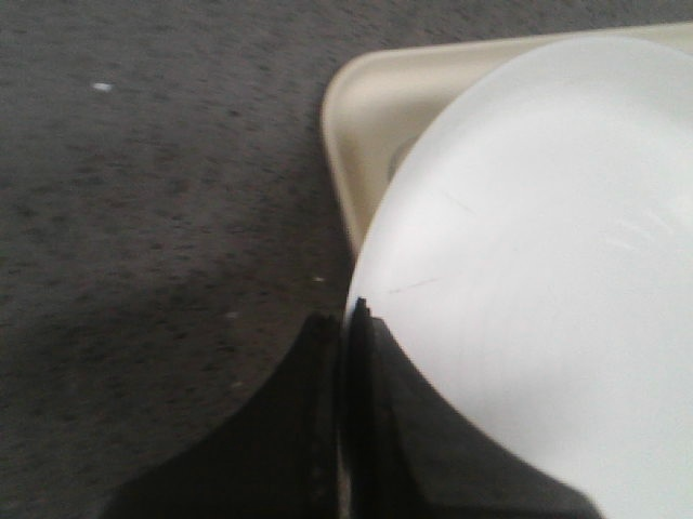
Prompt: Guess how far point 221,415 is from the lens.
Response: It's roughly 18.1 centimetres from the lens.

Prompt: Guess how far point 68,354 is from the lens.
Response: It's roughly 17.0 centimetres from the lens.

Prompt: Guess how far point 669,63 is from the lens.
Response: It's roughly 16.0 centimetres from the lens.

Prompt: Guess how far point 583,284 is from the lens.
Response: It's roughly 16.6 centimetres from the lens.

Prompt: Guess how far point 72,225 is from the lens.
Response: It's roughly 17.9 centimetres from the lens.

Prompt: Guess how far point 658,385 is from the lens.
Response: It's roughly 17.7 centimetres from the lens.

